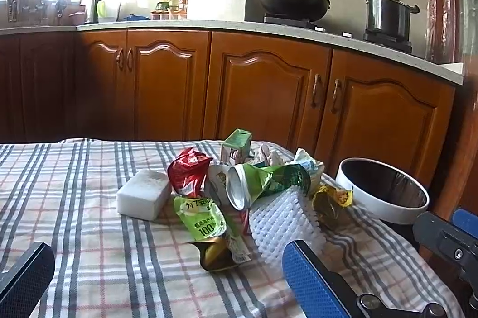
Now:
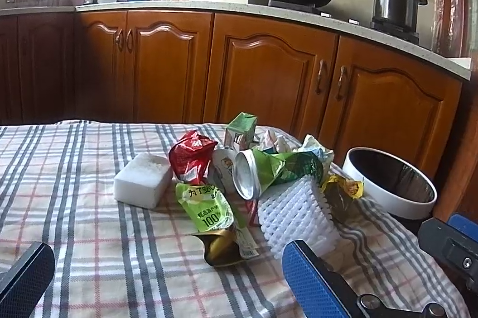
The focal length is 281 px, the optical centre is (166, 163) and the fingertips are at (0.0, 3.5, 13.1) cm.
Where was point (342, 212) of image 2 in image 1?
[333, 220]
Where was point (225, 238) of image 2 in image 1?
[219, 245]
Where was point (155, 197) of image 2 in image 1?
[155, 210]
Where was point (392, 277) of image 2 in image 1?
[381, 279]
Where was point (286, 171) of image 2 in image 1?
[273, 183]
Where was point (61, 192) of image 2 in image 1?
[68, 206]
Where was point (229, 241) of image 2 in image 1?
[222, 248]
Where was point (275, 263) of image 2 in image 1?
[266, 268]
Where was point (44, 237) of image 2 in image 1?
[53, 247]
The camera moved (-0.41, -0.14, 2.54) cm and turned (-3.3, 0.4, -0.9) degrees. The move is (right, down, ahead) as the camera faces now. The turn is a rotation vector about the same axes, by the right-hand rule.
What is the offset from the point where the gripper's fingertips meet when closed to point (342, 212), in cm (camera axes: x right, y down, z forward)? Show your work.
Same point in image 1: (333, 220)
Lens distortion: too large to triangulate
Depth by eye: about 28.9 cm
Right of the camera: about 21.4 cm
Down from the camera: about 5.9 cm
Offset = (right, down, depth) - fingertips = (21.4, 5.9, 28.9) - (0.0, 3.5, 13.1) = (21.4, 2.4, 15.8) cm
If I closed now, would that point be between the fingertips? no
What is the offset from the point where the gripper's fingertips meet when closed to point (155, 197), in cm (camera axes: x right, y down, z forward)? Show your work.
Same point in image 1: (155, 210)
Lens distortion: small
With the camera's turn undone = (155, 210) rotated by (3.3, -0.4, 0.9) degrees = (153, 193)
Disparity in y = 193 - 197 = -4 px, too small to triangulate
Depth by eye: about 28.9 cm
Right of the camera = (x - centre x) * depth / focal length = (155 - 166) * 28.9 / 281 = -1.1 cm
Down from the camera = (y - centre y) * depth / focal length = (197 - 163) * 28.9 / 281 = 3.5 cm
Offset = (right, down, depth) - fingertips = (-1.1, 3.5, 28.9) - (0.0, 3.5, 13.1) = (-1.1, 0.0, 15.8) cm
If I closed now, would that point be between the fingertips? no
